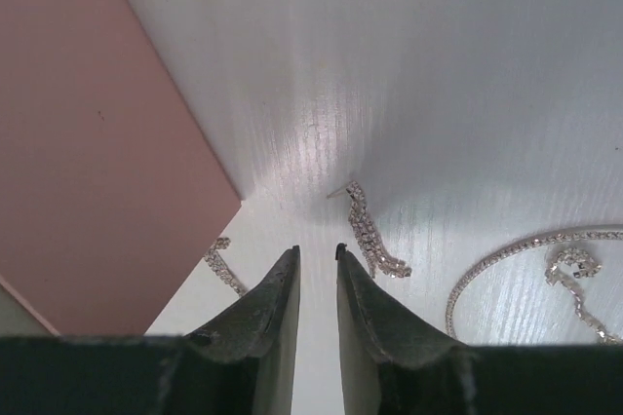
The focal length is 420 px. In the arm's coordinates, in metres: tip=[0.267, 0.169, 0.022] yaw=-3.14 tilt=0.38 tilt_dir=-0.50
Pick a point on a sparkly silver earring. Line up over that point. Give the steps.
Sparkly silver earring: pixel (380, 259)
Going straight down, the gripper lands at: (329, 232)
Offset right in the image ≈ 0.021 m
Offset up in the image ≈ -0.008 m
Image right, in the arm's axes = (cos(yaw), sin(yaw)) = (cos(-3.14), sin(-3.14)) = (-1.000, -0.002)
Image up, in the arm's axes = (-sin(yaw), cos(yaw)) = (0.002, -1.000)
Move = offset right × image right + offset up × image up = 0.021 × (-1.000, -0.002) + (-0.008) × (0.002, -1.000) = (-0.021, 0.008) m
Goal = tip + move = (0.267, 0.169) + (-0.021, 0.008) = (0.246, 0.177) m
Length of the move = √((-0.021)² + 0.008²) = 0.022 m
Lined up before the move (within 0.02 m)? 0.022 ≥ 0.02, so no
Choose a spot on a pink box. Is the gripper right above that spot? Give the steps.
Pink box: pixel (64, 173)
Going straight down, the gripper lands at: (329, 232)
Offset right in the image ≈ -0.053 m
Offset up in the image ≈ 0.049 m
Image right, in the arm's axes = (cos(yaw), sin(yaw)) = (cos(-3.14), sin(-3.14)) = (-1.000, -0.002)
Image up, in the arm's axes = (-sin(yaw), cos(yaw)) = (0.002, -1.000)
Move = offset right × image right + offset up × image up = -0.053 × (-1.000, -0.002) + 0.049 × (0.002, -1.000) = (0.053, -0.049) m
Goal = tip + move = (0.267, 0.169) + (0.053, -0.049) = (0.320, 0.120) m
Length of the move = √(0.053² + (-0.049)²) = 0.072 m
Lined up (within 0.02 m)? 0.072 ≥ 0.02, so no
